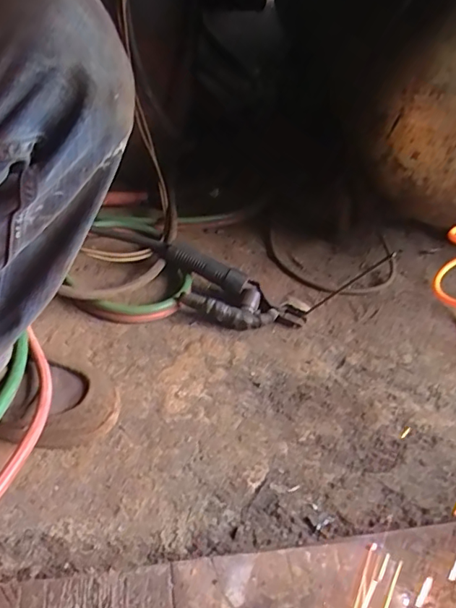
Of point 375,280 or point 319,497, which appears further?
point 375,280

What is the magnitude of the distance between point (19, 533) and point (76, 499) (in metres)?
0.058

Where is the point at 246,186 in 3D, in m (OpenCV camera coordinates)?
(0.039, -0.256, 1.107)

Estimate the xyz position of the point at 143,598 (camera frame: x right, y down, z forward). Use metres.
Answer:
(-0.069, 0.239, 0.421)

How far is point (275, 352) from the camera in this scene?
2.234ft

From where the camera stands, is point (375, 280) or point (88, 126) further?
point (375, 280)

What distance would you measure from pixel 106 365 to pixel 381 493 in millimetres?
352

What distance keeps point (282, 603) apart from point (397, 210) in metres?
0.520

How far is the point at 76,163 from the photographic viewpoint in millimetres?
342

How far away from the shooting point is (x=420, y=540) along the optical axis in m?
0.468

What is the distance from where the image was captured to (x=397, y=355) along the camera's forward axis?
68.7 cm

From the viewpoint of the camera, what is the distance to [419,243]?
861mm

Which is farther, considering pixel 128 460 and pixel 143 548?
pixel 128 460

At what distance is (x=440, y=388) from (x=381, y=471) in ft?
0.518

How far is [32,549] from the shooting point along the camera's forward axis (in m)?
0.474

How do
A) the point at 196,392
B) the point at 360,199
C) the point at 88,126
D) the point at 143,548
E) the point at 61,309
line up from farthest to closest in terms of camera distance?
the point at 360,199
the point at 61,309
the point at 196,392
the point at 143,548
the point at 88,126

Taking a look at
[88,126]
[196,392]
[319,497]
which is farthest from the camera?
[196,392]

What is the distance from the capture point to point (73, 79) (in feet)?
0.966

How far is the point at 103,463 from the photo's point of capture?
55.0 centimetres

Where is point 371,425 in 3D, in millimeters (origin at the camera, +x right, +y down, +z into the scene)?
(168, 143, 606)

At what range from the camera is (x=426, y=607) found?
42.9cm

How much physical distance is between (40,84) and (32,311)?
21.3cm

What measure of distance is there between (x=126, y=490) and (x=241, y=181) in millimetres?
756
